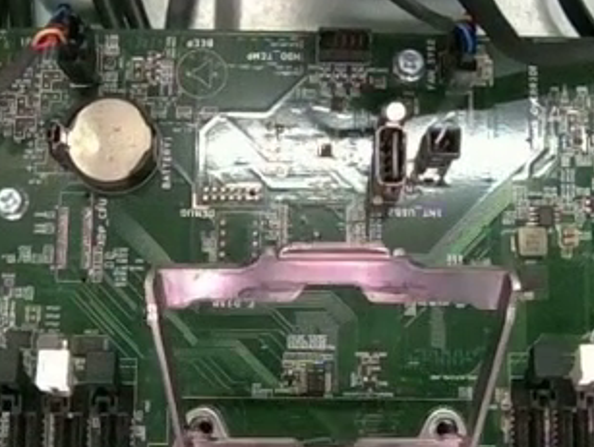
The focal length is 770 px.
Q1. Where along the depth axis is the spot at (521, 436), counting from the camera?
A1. It's 6.7 inches away.

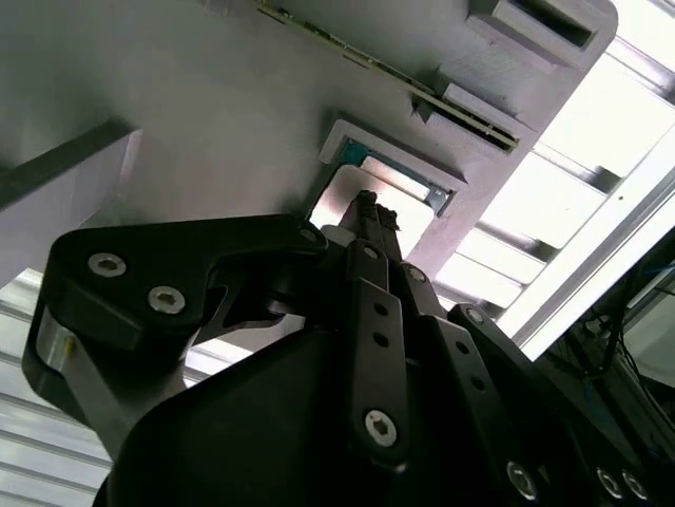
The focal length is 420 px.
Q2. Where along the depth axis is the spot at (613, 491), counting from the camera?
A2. It's 2.9 inches away.

